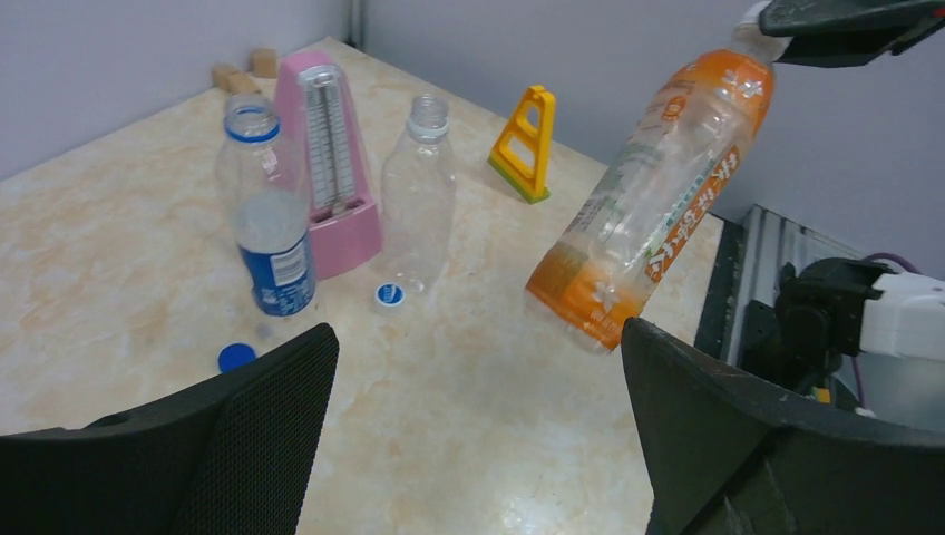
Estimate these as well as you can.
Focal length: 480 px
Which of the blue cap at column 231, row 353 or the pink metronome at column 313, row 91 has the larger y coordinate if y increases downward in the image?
the blue cap
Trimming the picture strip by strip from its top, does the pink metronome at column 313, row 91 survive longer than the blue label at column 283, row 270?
no
